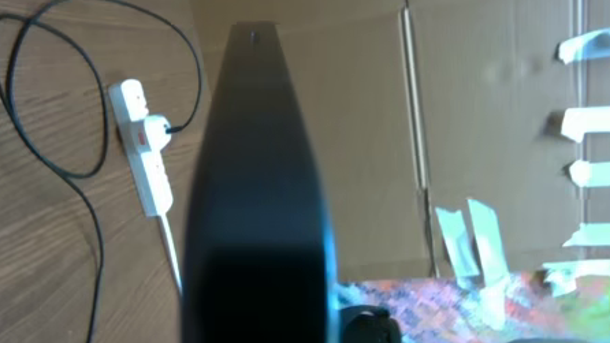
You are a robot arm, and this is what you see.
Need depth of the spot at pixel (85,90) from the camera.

56.0 centimeters

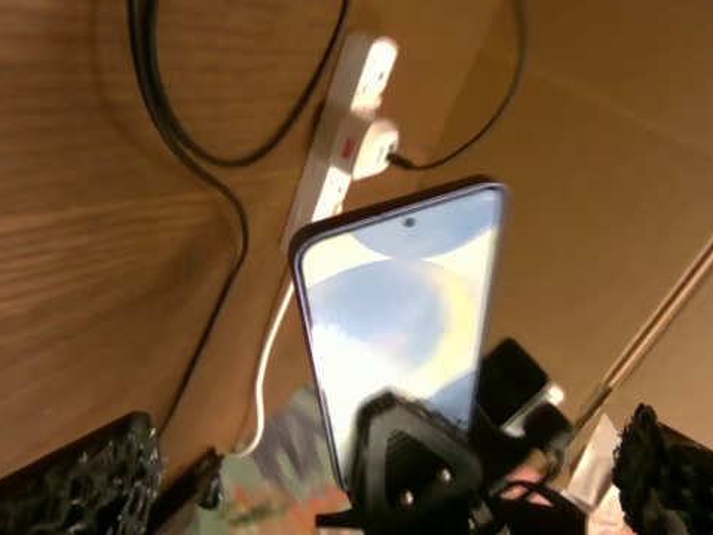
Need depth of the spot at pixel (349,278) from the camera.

15.2 centimeters

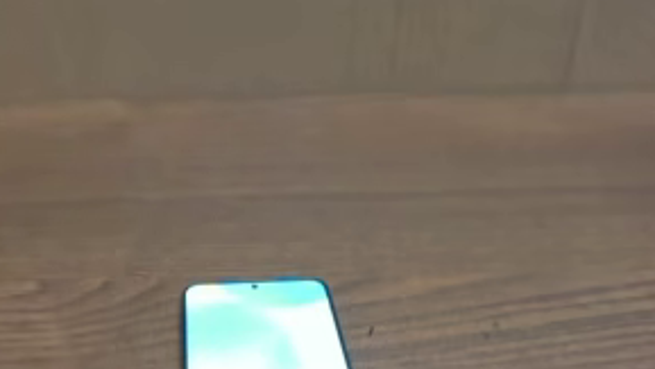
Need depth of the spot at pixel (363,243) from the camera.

43.6 centimeters

